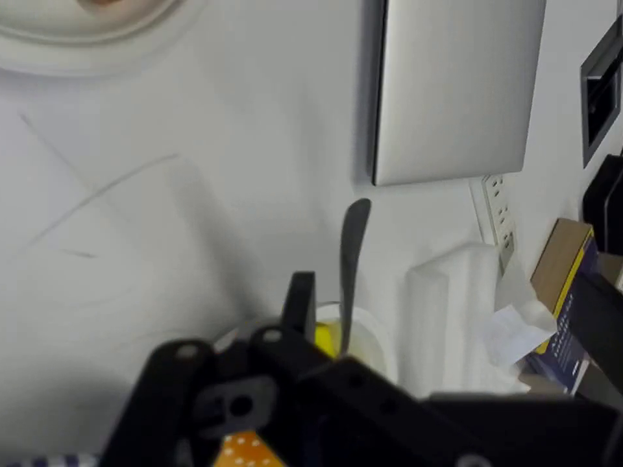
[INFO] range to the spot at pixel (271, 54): 26.6 centimetres
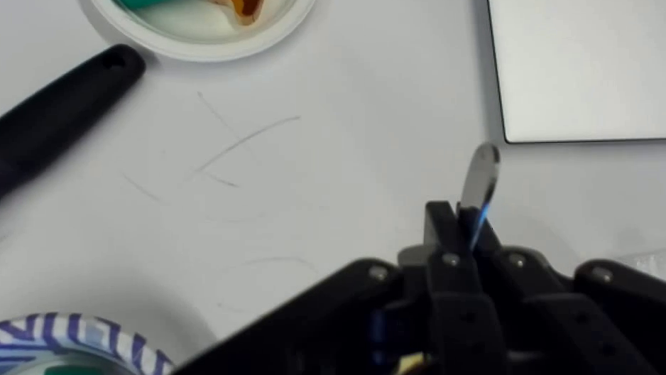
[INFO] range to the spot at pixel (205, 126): 33.1 centimetres
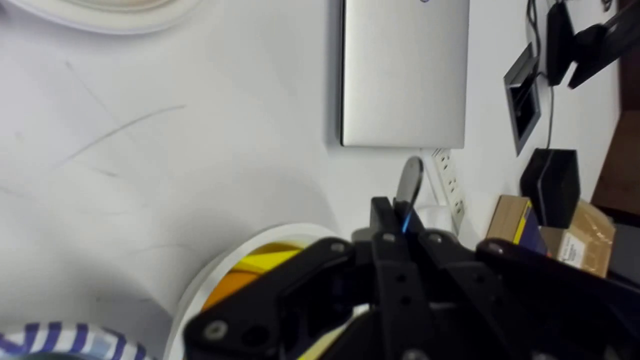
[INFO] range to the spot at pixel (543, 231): 80.0 centimetres
